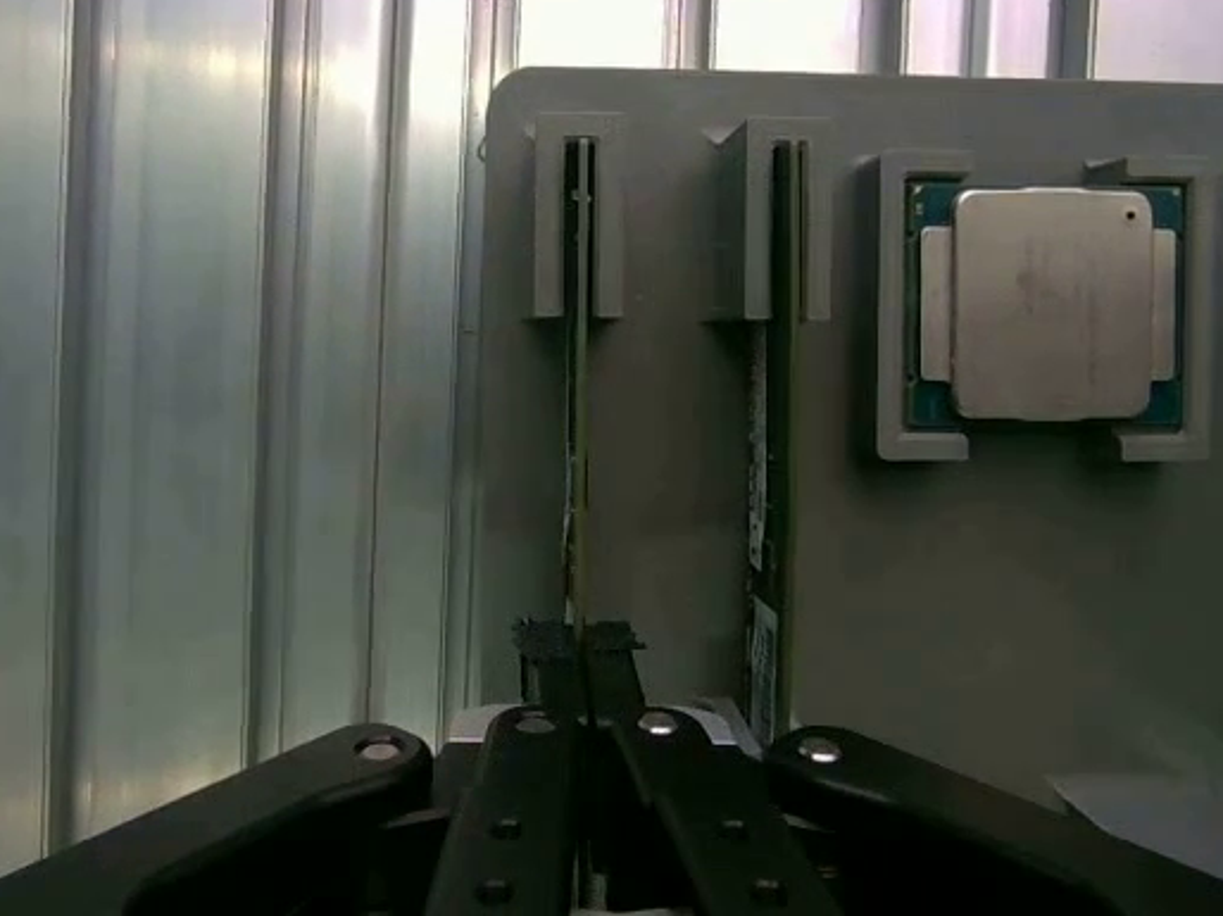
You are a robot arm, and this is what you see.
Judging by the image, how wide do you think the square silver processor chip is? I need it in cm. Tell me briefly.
roughly 3.8 centimetres

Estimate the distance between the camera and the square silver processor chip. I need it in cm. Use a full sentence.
The camera is 17.2 centimetres from the square silver processor chip.

